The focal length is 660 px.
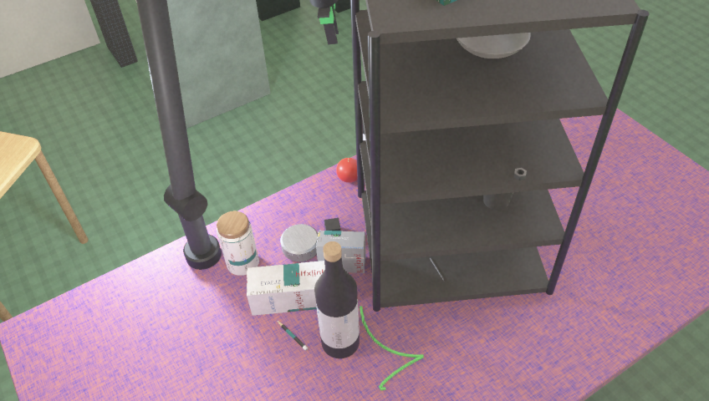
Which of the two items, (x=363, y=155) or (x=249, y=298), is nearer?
(x=249, y=298)

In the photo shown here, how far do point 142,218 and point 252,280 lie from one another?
3.849ft

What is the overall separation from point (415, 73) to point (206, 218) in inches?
56.98

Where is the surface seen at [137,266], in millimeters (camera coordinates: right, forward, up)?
(-476, 1450, -146)

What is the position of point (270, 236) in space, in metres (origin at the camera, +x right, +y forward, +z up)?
(-0.190, 1.495, -0.082)

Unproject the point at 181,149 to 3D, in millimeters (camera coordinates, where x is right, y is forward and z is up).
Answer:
(-319, 1212, 93)

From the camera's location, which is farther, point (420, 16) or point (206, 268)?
point (206, 268)

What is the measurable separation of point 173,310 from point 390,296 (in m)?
0.452

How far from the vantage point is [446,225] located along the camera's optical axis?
1.273m

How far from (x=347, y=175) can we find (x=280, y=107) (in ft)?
4.132

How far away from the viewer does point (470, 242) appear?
4.076 feet

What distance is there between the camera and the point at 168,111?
1149mm

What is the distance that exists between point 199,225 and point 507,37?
27.85 inches

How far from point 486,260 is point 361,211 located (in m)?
0.310

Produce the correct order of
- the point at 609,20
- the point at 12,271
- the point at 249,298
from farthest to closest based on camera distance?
the point at 12,271
the point at 249,298
the point at 609,20

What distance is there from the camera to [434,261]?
4.639 ft

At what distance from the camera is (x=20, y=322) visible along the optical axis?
4.469 ft

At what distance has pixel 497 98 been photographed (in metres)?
1.022

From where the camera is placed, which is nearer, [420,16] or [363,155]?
[420,16]

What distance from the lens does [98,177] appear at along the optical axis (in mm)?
2501

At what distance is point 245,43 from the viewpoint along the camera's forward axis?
8.414 feet

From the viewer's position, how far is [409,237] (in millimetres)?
1255

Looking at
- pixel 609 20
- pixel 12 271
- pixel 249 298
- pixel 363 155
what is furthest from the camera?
pixel 12 271
